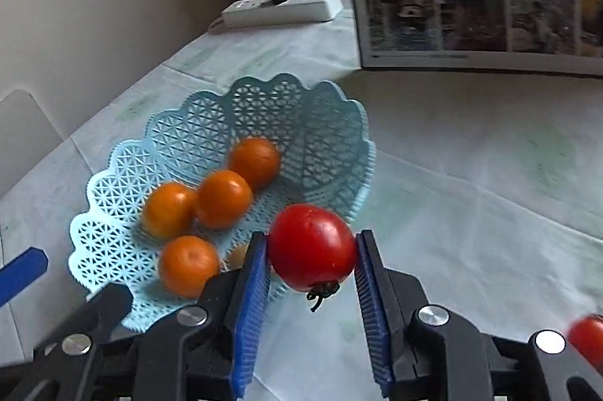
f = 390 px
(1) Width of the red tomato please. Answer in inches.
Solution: about 1.1 in
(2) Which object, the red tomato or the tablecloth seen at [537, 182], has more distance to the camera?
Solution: the tablecloth
